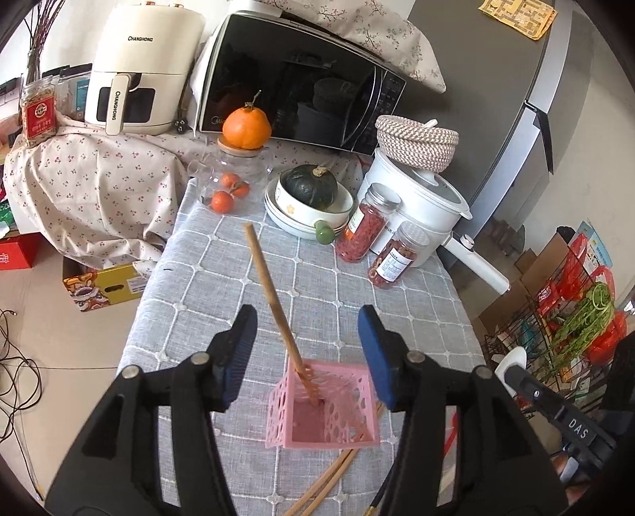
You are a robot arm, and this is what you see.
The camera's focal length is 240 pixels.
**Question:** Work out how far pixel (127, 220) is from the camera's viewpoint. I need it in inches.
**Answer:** 17.5 in.

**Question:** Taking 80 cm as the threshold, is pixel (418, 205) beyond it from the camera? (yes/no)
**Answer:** No.

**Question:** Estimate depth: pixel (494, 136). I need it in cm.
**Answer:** 44.9 cm.

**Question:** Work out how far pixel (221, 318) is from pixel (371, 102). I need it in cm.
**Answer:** 55.1 cm.

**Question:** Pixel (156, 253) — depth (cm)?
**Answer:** 49.2 cm.

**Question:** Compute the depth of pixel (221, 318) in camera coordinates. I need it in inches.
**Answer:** 11.3 in.

